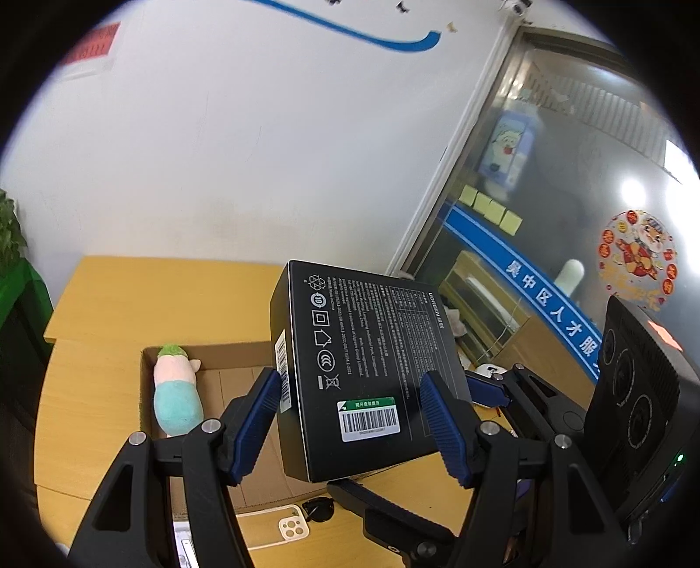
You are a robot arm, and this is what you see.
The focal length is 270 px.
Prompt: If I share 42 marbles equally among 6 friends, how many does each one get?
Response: Each friend gets 7 marbles.

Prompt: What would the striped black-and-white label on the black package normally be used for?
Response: Scanning to identify the product

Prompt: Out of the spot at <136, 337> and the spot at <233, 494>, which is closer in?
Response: The spot at <233, 494> sits closer.

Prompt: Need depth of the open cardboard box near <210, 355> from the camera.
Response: Maybe 52.6 centimeters.

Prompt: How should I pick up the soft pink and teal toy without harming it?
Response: Squeeze it gently around its middle and lift it slowly, since it looks soft.

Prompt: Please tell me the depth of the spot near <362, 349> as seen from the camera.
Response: 11.7 centimeters or so.

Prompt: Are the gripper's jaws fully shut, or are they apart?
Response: Open, apart around a box

